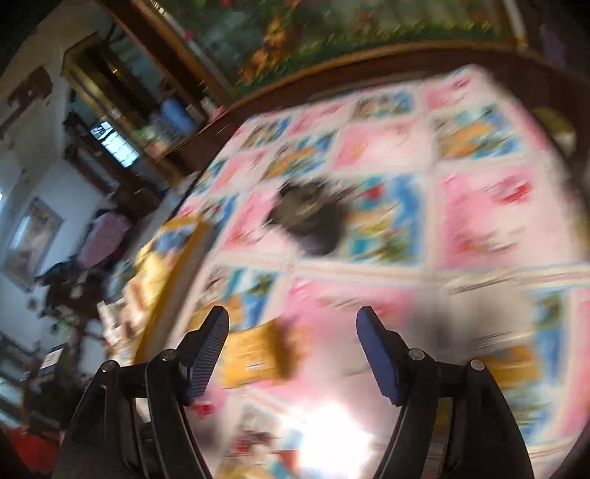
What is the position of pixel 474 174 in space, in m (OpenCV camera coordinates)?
(0.205, -0.085, 0.185)

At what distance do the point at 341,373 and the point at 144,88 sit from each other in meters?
2.62

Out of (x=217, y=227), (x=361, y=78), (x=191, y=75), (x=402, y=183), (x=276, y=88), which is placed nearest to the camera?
(x=402, y=183)

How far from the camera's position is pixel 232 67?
42.15 inches

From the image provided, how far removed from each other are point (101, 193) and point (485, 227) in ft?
17.81

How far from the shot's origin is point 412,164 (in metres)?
0.24

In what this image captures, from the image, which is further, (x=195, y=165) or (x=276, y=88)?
(x=195, y=165)

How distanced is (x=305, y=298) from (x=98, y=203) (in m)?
5.26

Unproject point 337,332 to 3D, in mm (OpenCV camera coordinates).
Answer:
(39, 72, 187)

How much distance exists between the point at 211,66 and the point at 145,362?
1.62 metres

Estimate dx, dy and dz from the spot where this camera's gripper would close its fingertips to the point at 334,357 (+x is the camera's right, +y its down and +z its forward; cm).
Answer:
(3.5, 5.5, 4.6)

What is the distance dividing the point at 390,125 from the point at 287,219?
0.26 m

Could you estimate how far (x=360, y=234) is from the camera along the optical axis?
23.1 centimetres

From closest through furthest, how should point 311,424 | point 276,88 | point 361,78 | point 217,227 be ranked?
1. point 311,424
2. point 217,227
3. point 361,78
4. point 276,88

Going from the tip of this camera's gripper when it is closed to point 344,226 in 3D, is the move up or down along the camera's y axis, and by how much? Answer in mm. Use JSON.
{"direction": "up", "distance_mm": 63}

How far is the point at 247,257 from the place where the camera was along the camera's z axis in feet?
0.98

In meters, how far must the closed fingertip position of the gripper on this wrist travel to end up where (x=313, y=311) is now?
0.09

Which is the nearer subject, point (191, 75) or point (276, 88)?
point (276, 88)

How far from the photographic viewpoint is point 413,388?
0.06 m

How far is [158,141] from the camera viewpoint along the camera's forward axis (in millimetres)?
1604

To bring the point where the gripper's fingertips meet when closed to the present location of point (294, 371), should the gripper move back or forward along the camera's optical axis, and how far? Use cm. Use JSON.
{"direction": "forward", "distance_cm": 5.5}

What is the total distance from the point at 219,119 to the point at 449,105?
4.806 feet

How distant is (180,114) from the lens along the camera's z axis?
136.1 centimetres

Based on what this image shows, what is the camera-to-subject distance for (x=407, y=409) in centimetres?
4.8

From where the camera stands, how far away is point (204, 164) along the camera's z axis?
1655mm

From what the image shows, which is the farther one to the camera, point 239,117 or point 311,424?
point 239,117

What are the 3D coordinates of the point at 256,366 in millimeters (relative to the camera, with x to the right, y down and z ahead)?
(-35, 111, 196)
